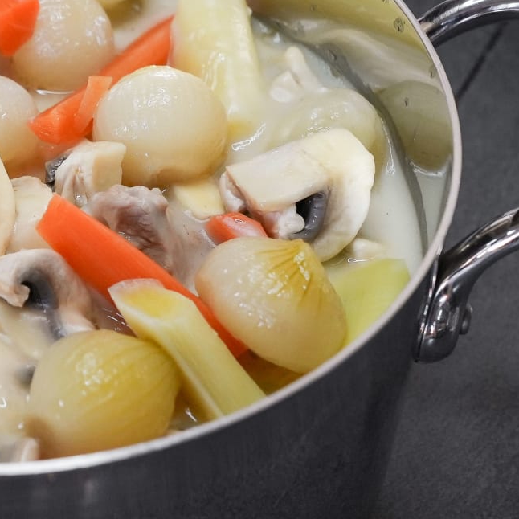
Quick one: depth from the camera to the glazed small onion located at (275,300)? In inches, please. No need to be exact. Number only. 16
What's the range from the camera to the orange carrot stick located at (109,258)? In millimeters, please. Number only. 413
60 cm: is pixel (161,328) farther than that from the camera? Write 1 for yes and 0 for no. 0
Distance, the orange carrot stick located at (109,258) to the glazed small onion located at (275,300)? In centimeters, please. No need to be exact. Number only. 4
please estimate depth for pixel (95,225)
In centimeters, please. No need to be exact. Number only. 41
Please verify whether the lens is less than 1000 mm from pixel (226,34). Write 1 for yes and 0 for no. 1
